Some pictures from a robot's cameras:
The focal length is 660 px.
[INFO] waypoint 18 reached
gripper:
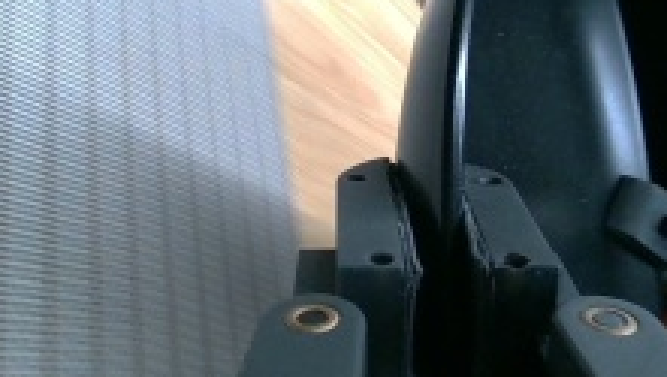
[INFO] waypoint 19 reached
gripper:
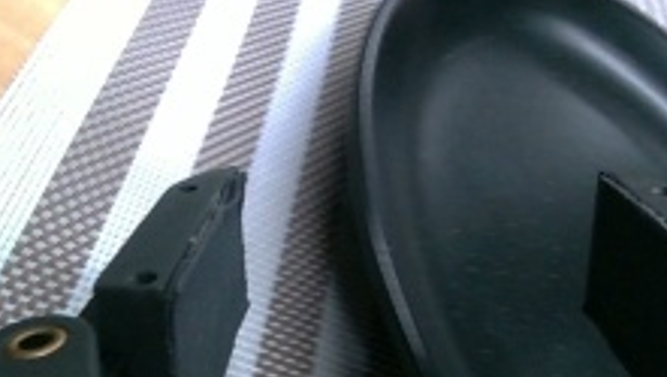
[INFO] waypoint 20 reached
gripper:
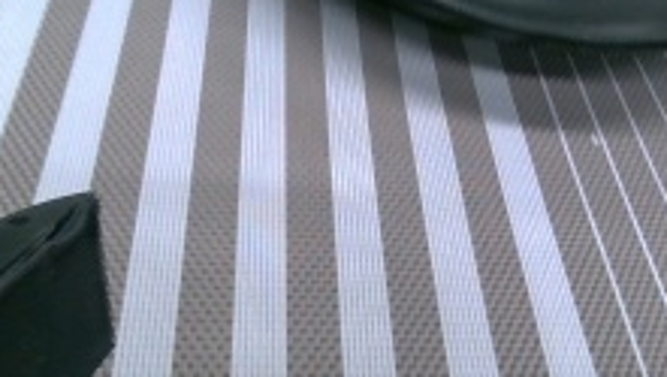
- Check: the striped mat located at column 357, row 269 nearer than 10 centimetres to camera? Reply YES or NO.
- NO
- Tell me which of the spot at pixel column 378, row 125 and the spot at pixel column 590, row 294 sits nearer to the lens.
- the spot at pixel column 590, row 294
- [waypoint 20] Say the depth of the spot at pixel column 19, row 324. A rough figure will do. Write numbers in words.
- seven centimetres
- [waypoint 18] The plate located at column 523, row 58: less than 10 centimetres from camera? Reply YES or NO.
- NO
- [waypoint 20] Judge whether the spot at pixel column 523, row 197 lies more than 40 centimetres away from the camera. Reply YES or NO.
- NO
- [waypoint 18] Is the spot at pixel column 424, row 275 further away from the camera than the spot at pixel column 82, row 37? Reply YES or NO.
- NO
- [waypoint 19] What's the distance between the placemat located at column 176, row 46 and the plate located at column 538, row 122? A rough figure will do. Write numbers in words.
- eleven centimetres
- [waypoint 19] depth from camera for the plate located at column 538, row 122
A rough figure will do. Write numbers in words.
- twenty centimetres
